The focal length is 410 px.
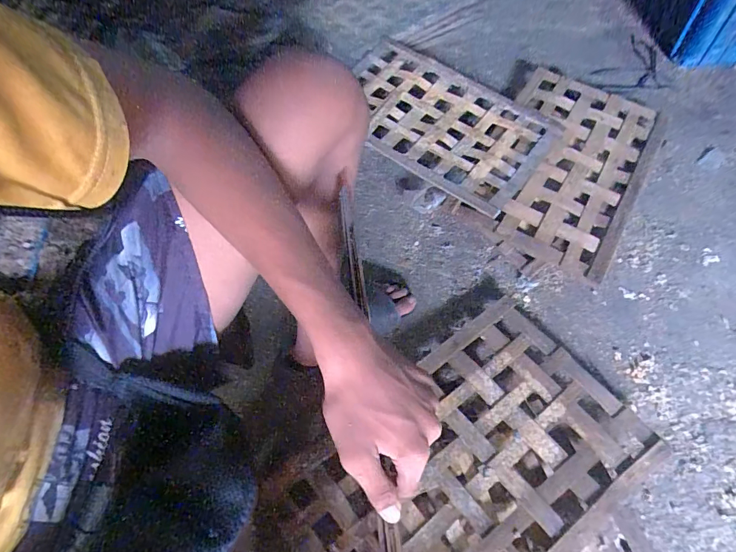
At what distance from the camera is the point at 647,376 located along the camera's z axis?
0.723 metres

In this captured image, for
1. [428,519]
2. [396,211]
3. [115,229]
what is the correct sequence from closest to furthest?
1. [115,229]
2. [428,519]
3. [396,211]

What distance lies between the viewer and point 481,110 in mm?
973

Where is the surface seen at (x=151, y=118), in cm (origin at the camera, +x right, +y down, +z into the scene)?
(-19.3, -14.0, 36.1)

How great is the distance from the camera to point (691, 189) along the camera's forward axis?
896 millimetres

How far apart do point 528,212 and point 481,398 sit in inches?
16.23

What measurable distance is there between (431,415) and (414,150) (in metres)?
0.735

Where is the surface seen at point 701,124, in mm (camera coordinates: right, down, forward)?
(799, -363, 971)

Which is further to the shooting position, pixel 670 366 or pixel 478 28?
pixel 478 28

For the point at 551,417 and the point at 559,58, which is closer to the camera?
the point at 551,417

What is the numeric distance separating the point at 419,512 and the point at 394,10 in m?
1.118

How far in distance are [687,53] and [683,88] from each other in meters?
0.140

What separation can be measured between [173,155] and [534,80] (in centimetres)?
93.9

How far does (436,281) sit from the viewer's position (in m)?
0.824

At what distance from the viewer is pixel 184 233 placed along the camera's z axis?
0.361 metres

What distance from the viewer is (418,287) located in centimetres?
81.9

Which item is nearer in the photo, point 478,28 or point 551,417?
point 551,417

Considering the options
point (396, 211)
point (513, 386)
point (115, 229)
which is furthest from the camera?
point (396, 211)

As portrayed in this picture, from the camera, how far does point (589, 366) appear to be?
738 millimetres

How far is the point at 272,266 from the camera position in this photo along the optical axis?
32.0 centimetres

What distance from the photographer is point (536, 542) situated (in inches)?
23.24

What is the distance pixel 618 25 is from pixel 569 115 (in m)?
0.488

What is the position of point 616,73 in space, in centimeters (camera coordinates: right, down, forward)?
(66.8, -54.3, 109.0)
